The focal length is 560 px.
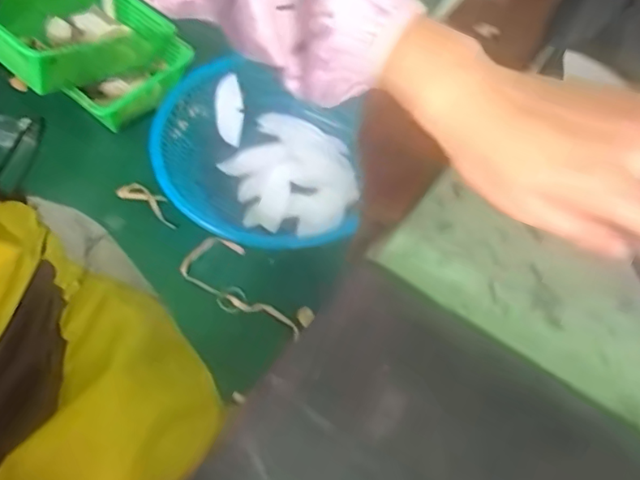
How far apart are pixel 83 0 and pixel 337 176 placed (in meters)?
0.745

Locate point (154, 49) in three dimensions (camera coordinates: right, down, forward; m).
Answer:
(-0.409, -0.472, 1.367)

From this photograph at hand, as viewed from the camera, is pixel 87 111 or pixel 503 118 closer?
pixel 503 118

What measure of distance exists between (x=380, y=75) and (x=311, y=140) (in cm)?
111.9

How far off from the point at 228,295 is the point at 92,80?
612mm

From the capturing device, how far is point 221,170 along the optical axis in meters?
1.318

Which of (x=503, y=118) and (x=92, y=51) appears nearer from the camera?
(x=503, y=118)

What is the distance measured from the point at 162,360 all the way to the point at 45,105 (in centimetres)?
112.4

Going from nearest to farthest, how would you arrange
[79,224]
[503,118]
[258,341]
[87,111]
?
[503,118] → [79,224] → [258,341] → [87,111]

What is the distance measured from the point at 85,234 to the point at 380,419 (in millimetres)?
321

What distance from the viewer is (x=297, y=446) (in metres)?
0.296

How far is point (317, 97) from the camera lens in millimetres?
324

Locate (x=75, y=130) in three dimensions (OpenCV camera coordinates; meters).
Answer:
(-0.582, -0.260, 1.307)

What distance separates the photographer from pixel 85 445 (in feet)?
1.192

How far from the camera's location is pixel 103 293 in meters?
0.432

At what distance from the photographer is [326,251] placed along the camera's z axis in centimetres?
121.2

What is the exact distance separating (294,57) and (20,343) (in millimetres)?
287

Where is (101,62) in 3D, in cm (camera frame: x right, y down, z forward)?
(-50.5, -41.2, 127.3)

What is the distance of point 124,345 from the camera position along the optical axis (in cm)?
39.8

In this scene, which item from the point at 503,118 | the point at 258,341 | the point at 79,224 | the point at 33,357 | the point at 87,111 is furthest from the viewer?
the point at 87,111

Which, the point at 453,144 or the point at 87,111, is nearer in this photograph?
the point at 453,144

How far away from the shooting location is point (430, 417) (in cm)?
31.1

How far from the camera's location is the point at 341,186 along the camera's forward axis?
130.4cm
